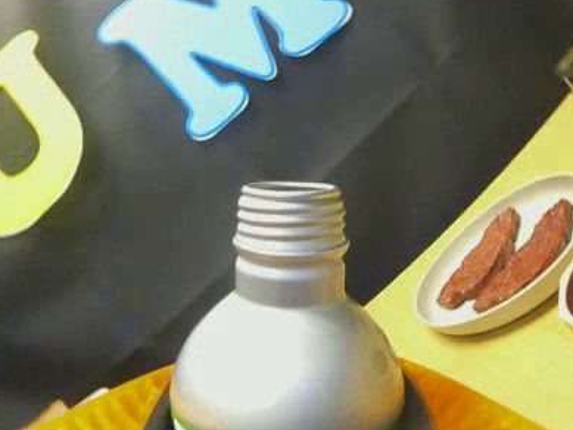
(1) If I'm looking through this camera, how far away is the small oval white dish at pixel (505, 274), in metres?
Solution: 0.393 m
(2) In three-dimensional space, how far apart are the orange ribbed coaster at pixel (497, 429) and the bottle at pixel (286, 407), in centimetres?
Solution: 5.1 cm
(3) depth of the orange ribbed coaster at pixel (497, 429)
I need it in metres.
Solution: 0.098 m
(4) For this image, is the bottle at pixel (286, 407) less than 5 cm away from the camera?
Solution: no
